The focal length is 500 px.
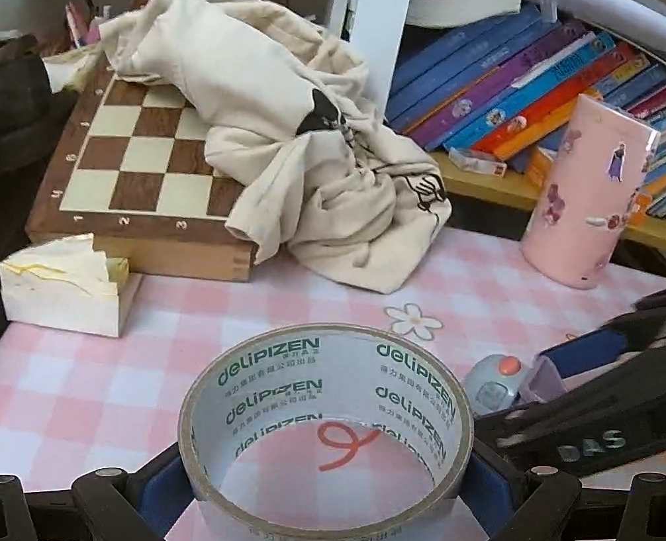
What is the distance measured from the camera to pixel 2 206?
0.906 feet

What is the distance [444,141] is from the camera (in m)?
0.51

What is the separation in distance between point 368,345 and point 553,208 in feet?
1.04

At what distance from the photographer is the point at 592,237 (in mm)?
387

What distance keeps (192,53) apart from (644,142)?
0.34m

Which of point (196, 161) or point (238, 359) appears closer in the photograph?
point (238, 359)

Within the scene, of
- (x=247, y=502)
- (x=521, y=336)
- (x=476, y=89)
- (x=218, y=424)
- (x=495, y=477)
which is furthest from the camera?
(x=476, y=89)

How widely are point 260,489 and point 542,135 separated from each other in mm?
471

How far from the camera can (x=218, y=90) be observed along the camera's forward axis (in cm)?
27.5

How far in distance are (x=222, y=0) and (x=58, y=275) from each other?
0.784 feet

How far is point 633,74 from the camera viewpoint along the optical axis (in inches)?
18.29

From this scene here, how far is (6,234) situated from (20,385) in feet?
0.34

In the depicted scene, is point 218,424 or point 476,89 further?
point 476,89

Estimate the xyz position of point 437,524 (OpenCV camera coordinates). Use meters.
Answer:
(0.025, 0.060, 0.106)

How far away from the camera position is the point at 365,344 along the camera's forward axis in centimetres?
15.5

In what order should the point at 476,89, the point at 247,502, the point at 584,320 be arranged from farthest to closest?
the point at 476,89, the point at 584,320, the point at 247,502

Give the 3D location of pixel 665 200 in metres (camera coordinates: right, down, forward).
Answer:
(0.435, -0.104, 0.544)

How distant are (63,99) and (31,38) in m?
0.06

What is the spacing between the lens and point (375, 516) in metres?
0.20

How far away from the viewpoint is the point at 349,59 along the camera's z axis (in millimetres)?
360

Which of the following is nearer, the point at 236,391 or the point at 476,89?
the point at 236,391

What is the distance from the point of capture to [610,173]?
357 millimetres

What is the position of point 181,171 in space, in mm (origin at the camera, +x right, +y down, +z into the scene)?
(-96, -65, 302)
